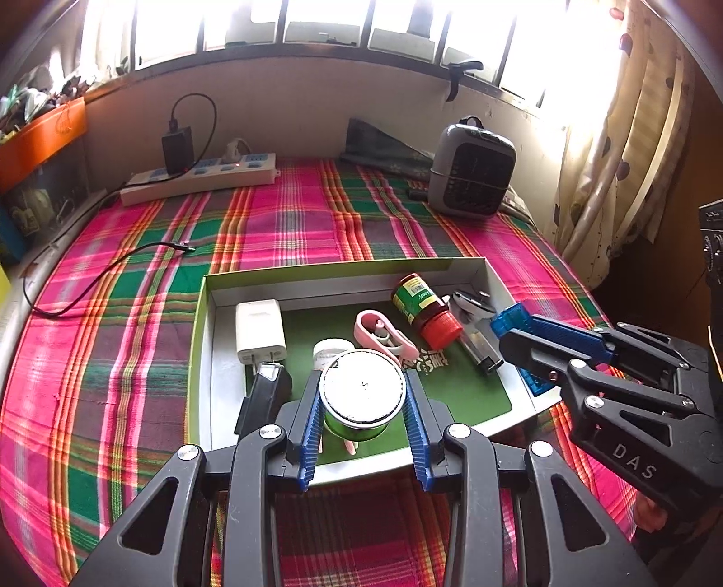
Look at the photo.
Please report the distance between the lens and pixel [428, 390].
18.5 cm
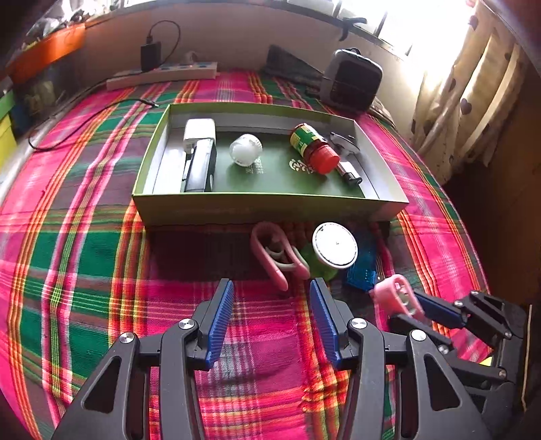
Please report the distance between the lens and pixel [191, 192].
12.0 cm
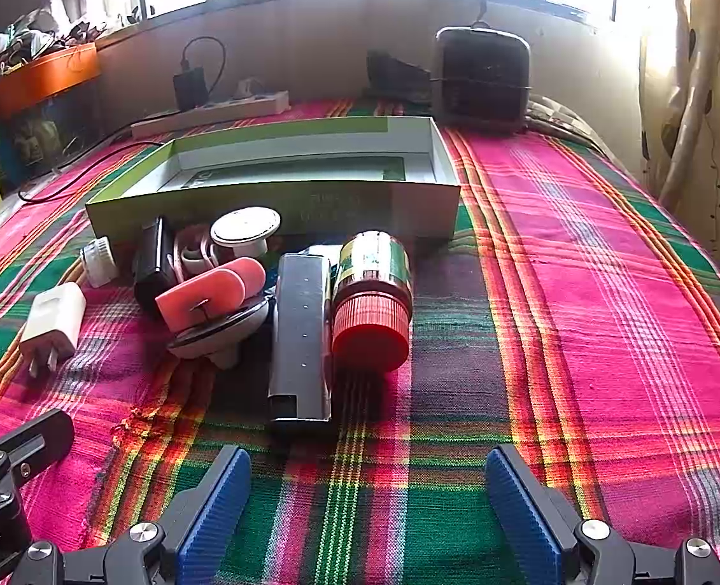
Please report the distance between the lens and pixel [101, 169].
41.9 cm
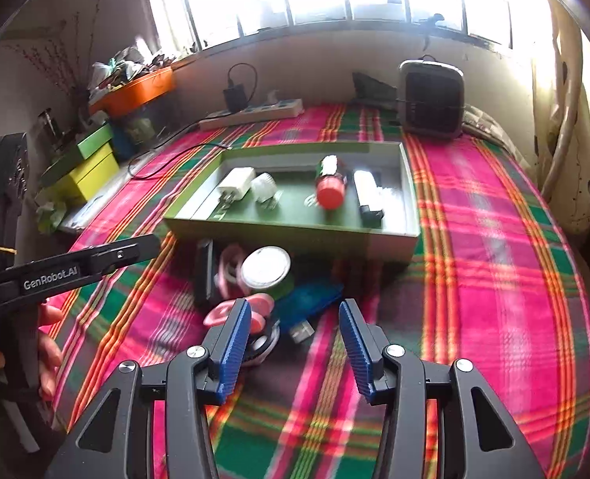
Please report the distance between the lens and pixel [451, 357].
12.2 cm
